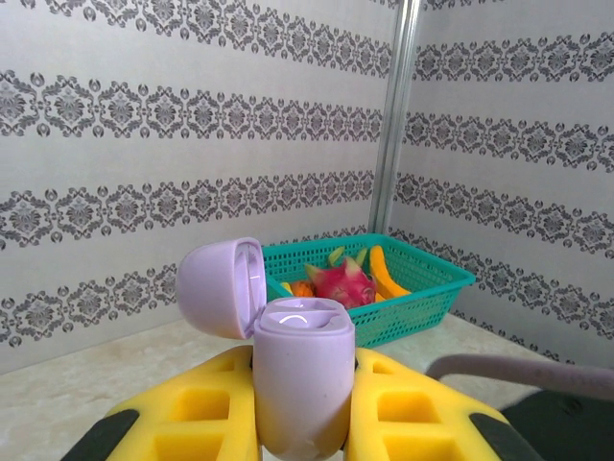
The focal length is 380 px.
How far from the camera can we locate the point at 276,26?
0.611 m

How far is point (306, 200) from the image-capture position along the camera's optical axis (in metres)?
0.767

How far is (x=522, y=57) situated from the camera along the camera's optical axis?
652 mm

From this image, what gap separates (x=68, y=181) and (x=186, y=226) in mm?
180

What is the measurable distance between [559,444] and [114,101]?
1.790ft

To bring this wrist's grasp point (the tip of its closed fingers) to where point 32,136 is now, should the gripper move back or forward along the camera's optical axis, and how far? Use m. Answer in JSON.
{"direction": "forward", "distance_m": 0.345}

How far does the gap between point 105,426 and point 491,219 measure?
0.788 meters

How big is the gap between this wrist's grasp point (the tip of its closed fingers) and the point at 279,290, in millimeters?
456

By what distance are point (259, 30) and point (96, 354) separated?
1.797 ft

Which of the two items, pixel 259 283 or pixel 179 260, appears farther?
pixel 179 260

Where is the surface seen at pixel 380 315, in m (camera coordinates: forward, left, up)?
(0.558, -0.118, -0.121)

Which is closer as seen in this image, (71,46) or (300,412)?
(300,412)

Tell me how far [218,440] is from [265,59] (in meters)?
0.640

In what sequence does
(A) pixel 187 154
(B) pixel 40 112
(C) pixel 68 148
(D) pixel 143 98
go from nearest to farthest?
(B) pixel 40 112 < (C) pixel 68 148 < (D) pixel 143 98 < (A) pixel 187 154

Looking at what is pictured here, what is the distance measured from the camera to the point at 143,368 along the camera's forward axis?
520 mm

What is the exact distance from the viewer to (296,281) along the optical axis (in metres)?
0.682

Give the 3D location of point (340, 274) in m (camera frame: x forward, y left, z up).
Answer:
(0.634, -0.066, -0.068)

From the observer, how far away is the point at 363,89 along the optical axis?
2.576 feet

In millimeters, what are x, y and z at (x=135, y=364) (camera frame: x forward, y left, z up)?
(525, 231, -183)

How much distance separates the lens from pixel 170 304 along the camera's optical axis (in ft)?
2.046

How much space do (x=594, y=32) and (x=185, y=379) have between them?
2.525 ft

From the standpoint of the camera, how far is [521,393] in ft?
1.748

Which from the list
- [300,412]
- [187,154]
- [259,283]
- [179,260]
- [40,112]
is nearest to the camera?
[300,412]

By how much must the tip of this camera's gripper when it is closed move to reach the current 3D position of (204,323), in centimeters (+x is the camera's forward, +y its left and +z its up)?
(-1.4, 2.1, 1.5)

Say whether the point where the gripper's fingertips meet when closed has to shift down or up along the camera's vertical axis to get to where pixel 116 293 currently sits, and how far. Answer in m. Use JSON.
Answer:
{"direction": "down", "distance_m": 0.054}

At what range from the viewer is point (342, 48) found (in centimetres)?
71.5

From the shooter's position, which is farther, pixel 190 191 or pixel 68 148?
pixel 190 191
